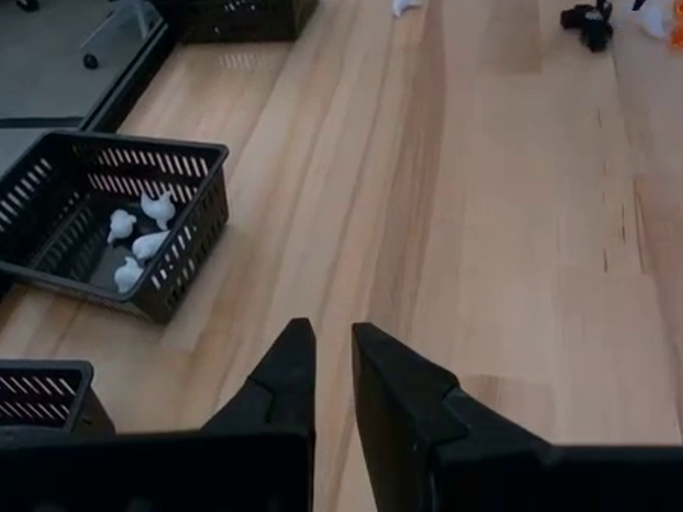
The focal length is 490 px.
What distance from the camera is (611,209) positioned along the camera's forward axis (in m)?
0.282

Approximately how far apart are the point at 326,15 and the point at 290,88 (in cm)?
11.4

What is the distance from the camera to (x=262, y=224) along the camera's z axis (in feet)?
1.043

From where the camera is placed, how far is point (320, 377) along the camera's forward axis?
0.806ft

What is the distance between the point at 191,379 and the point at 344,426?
0.087m

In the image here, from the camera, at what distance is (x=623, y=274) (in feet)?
0.837

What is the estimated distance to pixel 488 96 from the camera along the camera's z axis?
358 millimetres

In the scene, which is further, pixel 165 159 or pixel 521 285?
pixel 165 159

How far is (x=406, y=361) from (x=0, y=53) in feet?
10.893

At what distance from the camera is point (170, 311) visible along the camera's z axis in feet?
0.909

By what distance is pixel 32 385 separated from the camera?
0.222 metres

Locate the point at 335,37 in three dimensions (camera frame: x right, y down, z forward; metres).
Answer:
(-0.006, -0.197, 0.444)

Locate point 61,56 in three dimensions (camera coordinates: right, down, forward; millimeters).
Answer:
(-1434, -1019, 2421)

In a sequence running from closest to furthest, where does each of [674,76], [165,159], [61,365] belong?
[61,365], [165,159], [674,76]

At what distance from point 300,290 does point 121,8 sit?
9.222 feet

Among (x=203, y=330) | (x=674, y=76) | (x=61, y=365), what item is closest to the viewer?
(x=61, y=365)

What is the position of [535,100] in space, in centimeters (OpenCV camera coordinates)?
(13.3, -10.7, 34.7)

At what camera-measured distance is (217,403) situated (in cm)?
24.5

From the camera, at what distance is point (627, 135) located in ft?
1.027

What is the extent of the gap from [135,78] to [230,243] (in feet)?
0.755

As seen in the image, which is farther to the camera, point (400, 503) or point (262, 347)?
point (262, 347)

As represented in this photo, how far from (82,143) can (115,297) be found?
0.149 meters

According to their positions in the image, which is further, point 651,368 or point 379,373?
point 651,368
